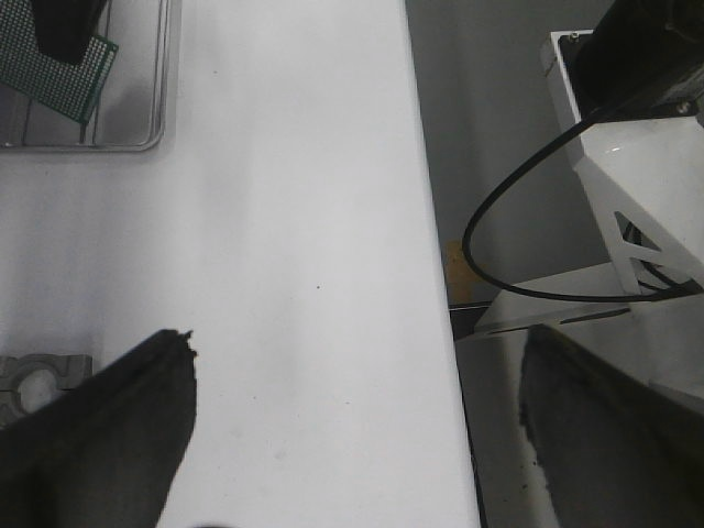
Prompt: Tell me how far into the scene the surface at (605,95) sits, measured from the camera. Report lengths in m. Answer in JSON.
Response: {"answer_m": 0.390}

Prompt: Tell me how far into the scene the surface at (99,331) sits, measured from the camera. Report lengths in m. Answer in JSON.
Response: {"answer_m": 0.319}

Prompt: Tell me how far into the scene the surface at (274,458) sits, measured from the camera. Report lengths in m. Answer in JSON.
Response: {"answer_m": 0.305}

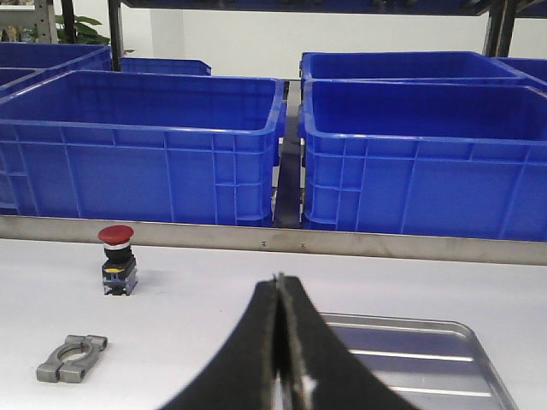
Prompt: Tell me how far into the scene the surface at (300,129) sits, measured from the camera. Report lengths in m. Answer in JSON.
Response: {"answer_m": 0.650}

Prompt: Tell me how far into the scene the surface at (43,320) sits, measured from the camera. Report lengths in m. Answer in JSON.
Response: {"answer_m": 0.451}

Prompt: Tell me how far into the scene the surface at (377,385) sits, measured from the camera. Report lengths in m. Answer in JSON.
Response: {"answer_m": 0.067}

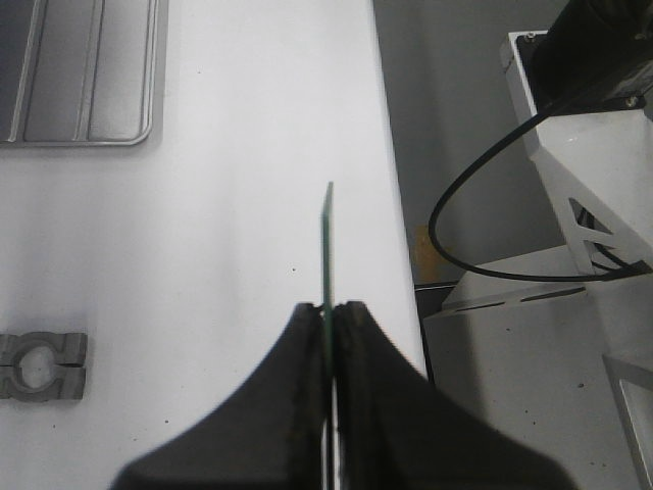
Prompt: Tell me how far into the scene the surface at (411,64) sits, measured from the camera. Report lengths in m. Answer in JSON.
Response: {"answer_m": 1.309}

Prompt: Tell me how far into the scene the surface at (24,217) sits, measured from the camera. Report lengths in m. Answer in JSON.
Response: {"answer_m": 0.341}

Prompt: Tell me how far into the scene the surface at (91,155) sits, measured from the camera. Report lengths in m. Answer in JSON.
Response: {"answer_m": 0.362}

